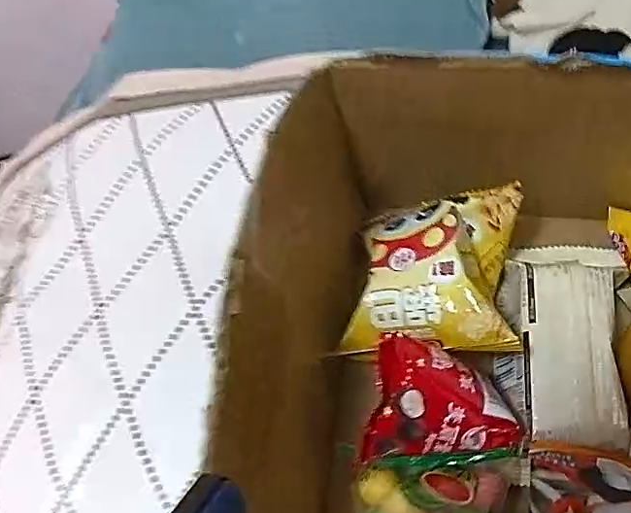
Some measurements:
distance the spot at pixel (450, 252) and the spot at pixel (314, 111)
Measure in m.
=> Between the spot at pixel (450, 252) and the spot at pixel (314, 111), the distance is 0.080 m.
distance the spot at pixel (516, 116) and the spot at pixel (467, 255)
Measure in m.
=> Between the spot at pixel (516, 116) and the spot at pixel (467, 255), the distance is 0.063 m.
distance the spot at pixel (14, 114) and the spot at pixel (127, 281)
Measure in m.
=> Between the spot at pixel (14, 114) and the spot at pixel (127, 281), the distance is 1.587 m.
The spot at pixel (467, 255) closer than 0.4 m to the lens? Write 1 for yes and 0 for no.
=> 1
